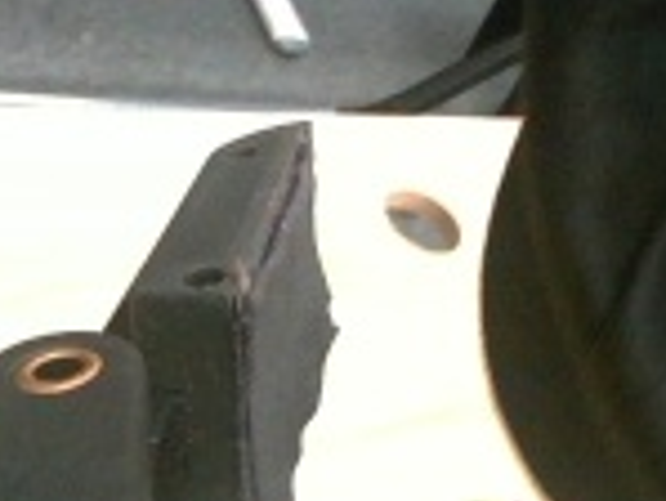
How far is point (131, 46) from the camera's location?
1518 mm

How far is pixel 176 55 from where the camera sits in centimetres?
155.1

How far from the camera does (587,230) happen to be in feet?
0.548

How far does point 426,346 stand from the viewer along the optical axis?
49.5 centimetres

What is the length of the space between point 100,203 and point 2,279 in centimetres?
6.6

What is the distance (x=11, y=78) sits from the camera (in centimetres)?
136.8

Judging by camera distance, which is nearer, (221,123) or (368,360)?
(368,360)

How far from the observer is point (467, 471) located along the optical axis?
453 millimetres

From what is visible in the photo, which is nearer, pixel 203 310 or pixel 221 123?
pixel 203 310

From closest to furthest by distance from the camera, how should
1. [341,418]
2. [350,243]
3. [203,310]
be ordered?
[203,310]
[341,418]
[350,243]

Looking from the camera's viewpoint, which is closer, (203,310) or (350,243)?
(203,310)

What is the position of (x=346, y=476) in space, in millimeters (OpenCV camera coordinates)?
(7, 96, 424)

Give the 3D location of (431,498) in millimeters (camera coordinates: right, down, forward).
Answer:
(44, 109, 435)

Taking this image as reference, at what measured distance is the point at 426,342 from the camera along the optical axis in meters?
0.499

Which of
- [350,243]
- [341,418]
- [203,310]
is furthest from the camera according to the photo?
[350,243]

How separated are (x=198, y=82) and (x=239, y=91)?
6.6cm

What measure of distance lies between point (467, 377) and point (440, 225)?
0.353ft

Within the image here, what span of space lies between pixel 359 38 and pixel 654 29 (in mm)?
1695

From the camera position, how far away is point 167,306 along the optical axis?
7.8cm

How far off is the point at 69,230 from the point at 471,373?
207mm

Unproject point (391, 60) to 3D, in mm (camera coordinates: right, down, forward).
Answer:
(112, -358, 1803)

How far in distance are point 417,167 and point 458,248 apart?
6.5 cm

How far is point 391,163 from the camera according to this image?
1.919 ft
